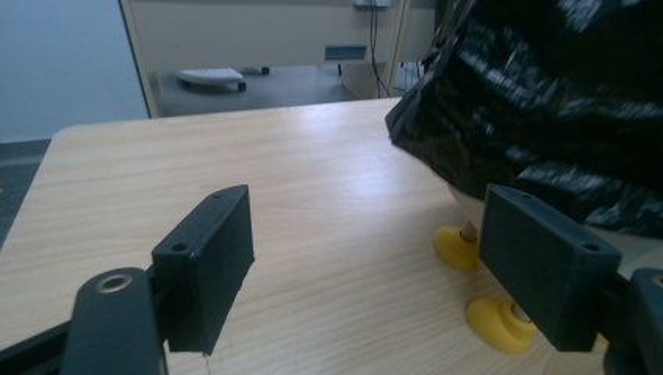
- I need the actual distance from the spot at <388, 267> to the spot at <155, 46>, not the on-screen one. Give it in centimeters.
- 141 centimeters
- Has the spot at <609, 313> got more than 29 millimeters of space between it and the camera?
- yes
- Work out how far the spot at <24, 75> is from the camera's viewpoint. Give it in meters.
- 1.20 meters
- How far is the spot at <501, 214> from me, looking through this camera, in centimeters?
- 9 centimeters
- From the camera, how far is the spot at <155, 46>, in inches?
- 52 inches
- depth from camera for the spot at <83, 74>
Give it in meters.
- 1.26 meters
